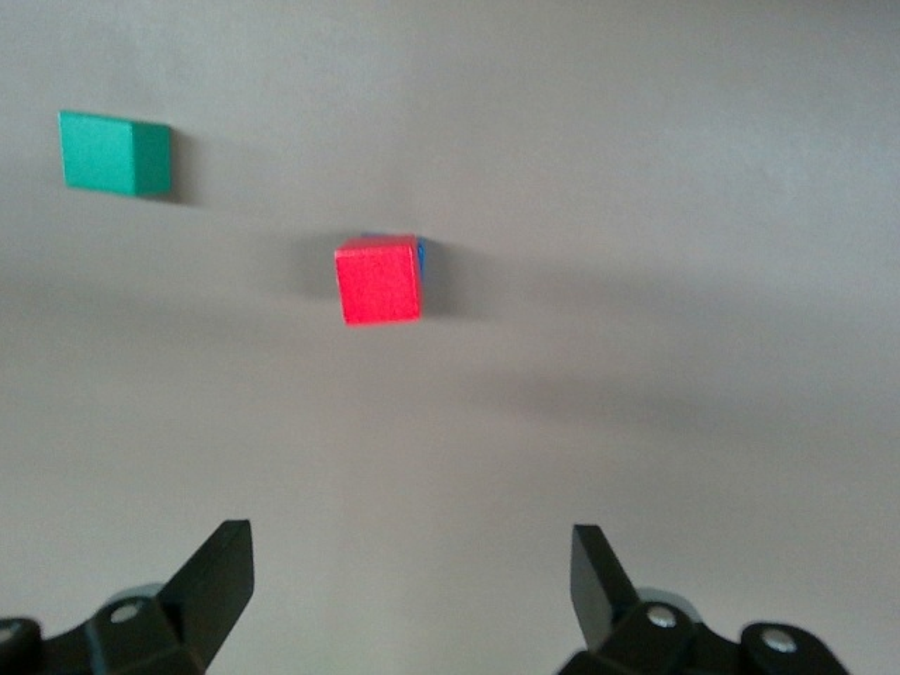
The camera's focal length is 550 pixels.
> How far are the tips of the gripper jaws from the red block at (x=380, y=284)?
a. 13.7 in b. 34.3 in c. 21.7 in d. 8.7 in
d.
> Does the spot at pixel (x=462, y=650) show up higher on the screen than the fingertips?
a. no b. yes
a.
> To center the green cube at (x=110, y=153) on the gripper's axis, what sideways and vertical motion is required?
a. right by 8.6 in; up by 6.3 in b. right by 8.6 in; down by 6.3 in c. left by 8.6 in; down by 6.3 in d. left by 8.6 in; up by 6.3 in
d.
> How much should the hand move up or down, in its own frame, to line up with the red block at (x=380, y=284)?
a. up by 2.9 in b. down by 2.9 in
a.
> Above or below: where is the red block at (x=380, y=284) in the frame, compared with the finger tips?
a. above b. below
a.
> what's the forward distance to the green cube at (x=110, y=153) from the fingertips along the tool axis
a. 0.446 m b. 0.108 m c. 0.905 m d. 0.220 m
d.
